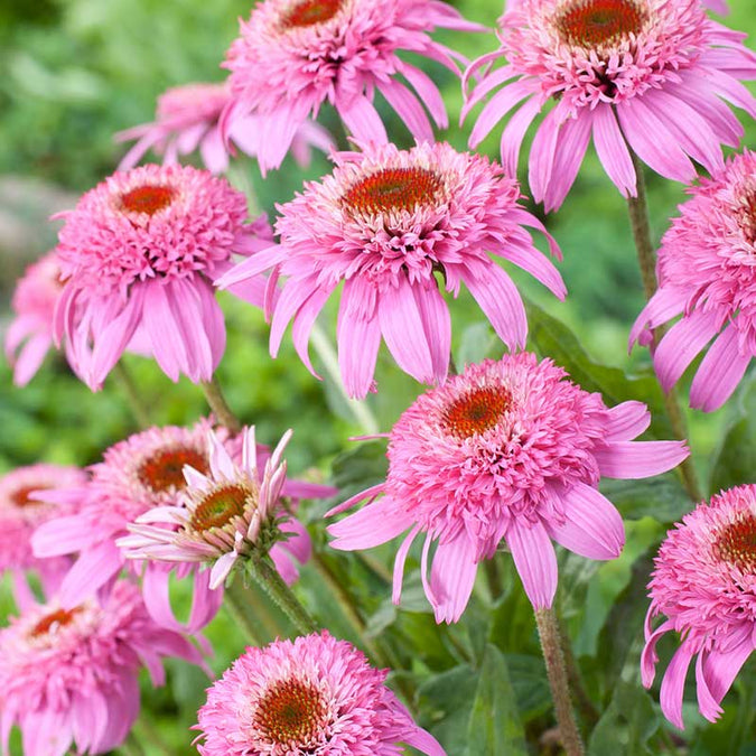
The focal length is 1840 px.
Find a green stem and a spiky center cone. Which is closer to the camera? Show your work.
Green stem: pixel (651, 289), depth ≈ 47.1 cm
Spiky center cone: pixel (393, 190), depth ≈ 42.0 cm
Depths: 42.0 < 47.1
Answer: spiky center cone
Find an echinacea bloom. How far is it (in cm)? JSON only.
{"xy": [503, 476], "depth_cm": 39.3}
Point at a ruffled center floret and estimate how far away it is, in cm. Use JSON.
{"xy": [495, 448], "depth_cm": 39.5}
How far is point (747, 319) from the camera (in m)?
0.416
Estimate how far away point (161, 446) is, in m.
0.490
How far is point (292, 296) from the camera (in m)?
0.424
